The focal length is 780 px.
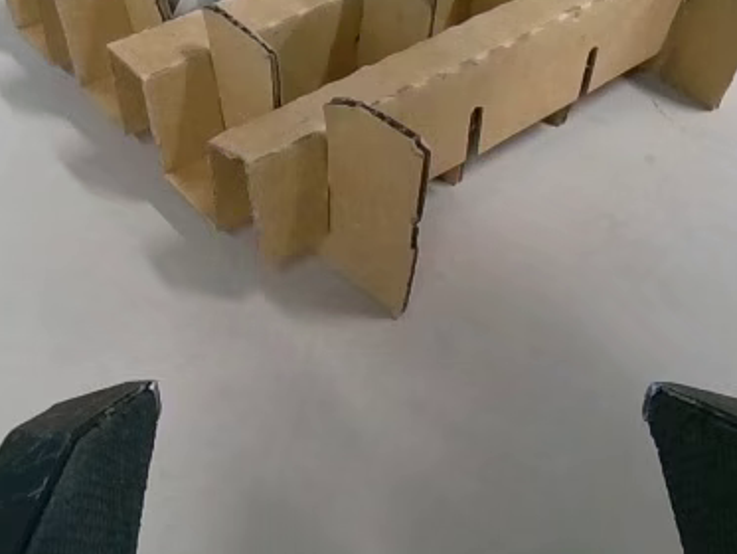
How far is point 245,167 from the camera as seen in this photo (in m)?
0.170

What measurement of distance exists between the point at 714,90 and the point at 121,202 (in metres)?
0.172

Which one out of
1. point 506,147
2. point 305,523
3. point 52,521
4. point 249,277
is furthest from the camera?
point 506,147

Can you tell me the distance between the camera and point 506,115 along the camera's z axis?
0.690 ft

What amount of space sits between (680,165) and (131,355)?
15.0 cm

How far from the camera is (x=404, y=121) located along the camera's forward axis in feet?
0.597

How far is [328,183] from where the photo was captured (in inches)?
7.02

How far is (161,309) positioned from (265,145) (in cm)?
4.2

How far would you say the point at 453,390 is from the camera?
0.157m

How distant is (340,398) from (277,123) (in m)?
0.062

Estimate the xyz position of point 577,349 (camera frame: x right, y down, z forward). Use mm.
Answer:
(45, 16, 167)

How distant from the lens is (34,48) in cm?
24.2

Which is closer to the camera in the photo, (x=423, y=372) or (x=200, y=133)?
(x=423, y=372)

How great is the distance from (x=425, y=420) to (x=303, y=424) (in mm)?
24

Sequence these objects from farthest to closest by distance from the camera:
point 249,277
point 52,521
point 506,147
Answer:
point 506,147
point 249,277
point 52,521

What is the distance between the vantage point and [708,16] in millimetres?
237

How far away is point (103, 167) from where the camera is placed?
0.664 ft

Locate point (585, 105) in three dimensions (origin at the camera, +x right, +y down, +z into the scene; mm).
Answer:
(62, -48, 232)

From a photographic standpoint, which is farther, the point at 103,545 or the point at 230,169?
the point at 230,169

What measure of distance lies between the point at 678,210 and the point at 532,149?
41 mm

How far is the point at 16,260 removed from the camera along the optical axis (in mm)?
178

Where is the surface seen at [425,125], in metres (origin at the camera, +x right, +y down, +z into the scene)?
(0.013, -0.035, 0.188)

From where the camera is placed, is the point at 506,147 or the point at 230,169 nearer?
the point at 230,169
